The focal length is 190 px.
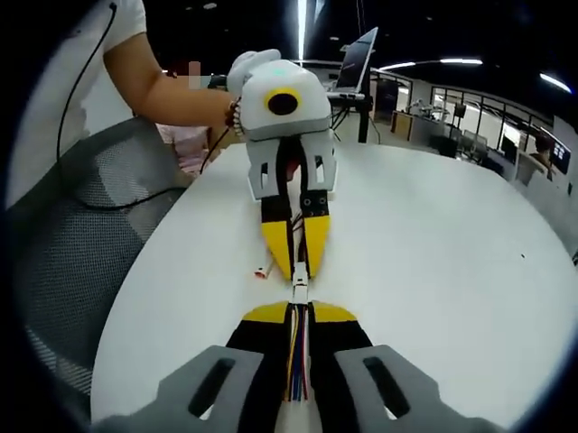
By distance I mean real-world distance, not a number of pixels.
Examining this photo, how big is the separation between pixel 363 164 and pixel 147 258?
41.7cm

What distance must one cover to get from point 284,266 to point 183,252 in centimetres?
11.9

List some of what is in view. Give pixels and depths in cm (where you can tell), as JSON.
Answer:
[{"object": "grey mesh chair", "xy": [81, 225]}, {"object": "small plug", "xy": [263, 271], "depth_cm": 16.2}, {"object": "connectors", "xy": [300, 290], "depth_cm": 13.5}, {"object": "laptop", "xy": [357, 58]}]

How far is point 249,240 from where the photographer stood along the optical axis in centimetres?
19.9

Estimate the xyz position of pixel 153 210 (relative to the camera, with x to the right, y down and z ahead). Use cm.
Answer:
(-22.9, -1.5, 24.5)

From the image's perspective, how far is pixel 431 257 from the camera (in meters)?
0.171

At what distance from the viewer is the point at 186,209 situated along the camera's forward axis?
0.248 m

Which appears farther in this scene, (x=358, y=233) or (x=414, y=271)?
(x=358, y=233)

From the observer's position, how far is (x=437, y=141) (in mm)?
3381

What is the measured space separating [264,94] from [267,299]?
16.0cm

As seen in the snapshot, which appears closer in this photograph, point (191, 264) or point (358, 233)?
point (191, 264)

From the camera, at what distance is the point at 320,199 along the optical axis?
0.509ft

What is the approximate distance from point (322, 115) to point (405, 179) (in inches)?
11.00

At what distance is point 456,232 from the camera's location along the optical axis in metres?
0.201

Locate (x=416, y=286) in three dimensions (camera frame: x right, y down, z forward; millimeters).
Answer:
(113, 62, 144)

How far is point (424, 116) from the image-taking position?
3530mm

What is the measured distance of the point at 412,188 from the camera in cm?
29.9

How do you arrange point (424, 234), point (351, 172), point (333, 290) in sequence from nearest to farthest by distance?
point (333, 290)
point (424, 234)
point (351, 172)
